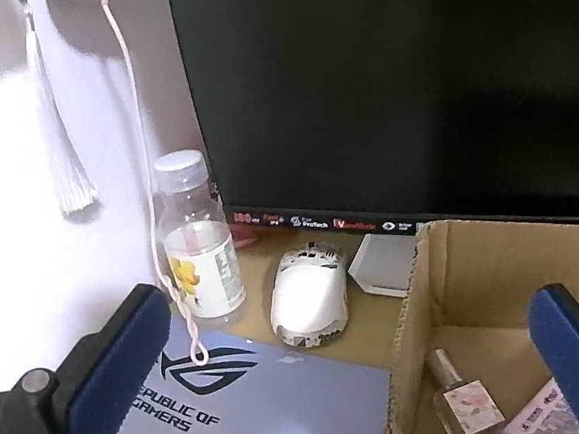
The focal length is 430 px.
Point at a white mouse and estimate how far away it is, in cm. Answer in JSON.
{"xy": [308, 297], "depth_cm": 31.9}
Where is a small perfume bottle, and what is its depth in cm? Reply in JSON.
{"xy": [469, 415], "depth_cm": 21.2}
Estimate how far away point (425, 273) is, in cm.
25.5
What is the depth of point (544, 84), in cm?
21.3
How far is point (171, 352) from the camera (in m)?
0.304
